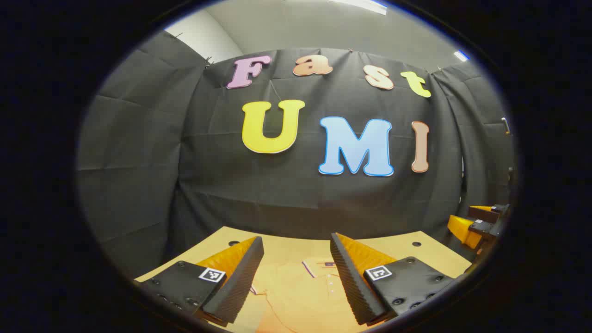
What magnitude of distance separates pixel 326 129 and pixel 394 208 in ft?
1.996

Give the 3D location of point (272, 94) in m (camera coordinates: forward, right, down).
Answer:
(0.792, -0.145, -0.536)

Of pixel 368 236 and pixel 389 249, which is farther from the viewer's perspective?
pixel 368 236

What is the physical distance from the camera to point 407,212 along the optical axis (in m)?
0.637

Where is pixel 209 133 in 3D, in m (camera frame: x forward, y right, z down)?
(0.822, -0.565, -0.277)

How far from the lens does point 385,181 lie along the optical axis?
0.662 metres

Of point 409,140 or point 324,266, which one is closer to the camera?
point 324,266

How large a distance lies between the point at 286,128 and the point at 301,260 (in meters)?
0.717

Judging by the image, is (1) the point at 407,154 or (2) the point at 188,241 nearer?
(1) the point at 407,154

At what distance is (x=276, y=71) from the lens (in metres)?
0.791

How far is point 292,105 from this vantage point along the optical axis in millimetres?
766

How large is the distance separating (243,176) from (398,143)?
87.8 centimetres

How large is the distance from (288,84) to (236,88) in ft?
1.239

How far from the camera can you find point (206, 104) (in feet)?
2.745

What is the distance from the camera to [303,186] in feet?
2.439

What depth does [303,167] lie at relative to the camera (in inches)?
29.45

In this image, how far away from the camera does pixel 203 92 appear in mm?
845
